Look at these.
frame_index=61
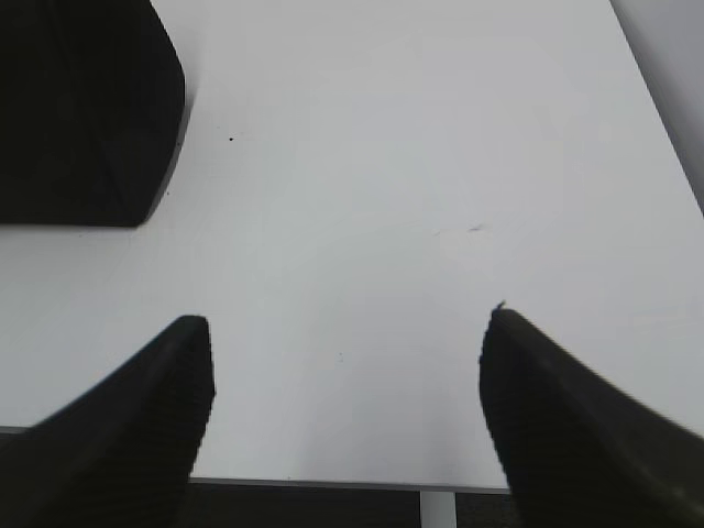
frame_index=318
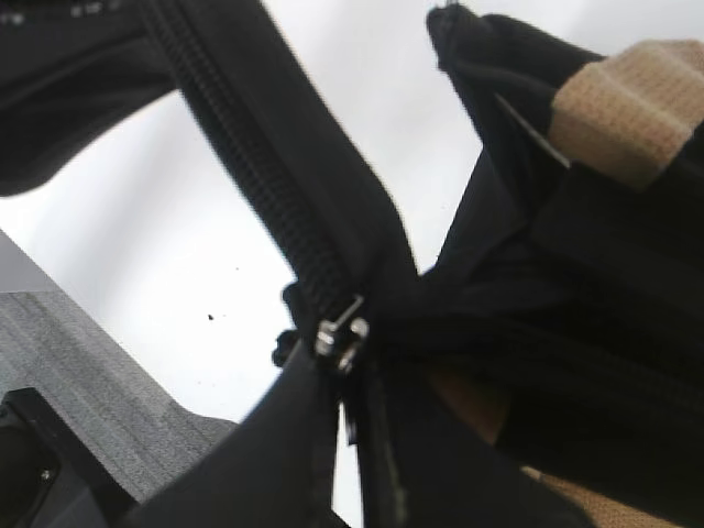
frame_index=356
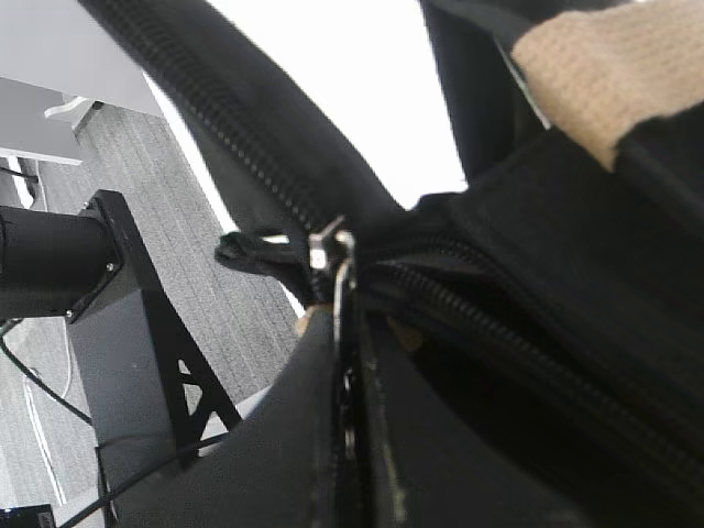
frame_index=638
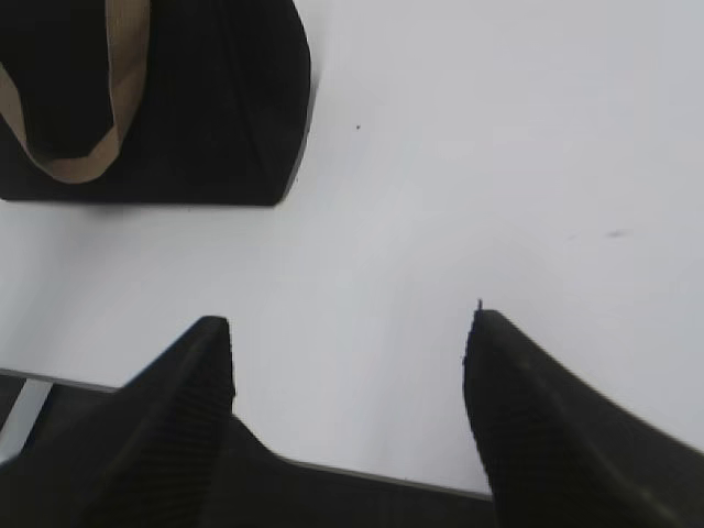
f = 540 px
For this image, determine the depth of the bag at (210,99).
0.35 m
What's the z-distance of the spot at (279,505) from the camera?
0.31 m
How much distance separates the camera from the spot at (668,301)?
0.34 m
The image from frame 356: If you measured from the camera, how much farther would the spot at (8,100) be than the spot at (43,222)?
1.25 m
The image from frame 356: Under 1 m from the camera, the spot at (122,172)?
no
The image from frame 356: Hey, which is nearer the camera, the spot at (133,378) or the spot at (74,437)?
the spot at (133,378)
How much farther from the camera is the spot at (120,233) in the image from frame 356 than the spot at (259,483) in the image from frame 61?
0.16 m
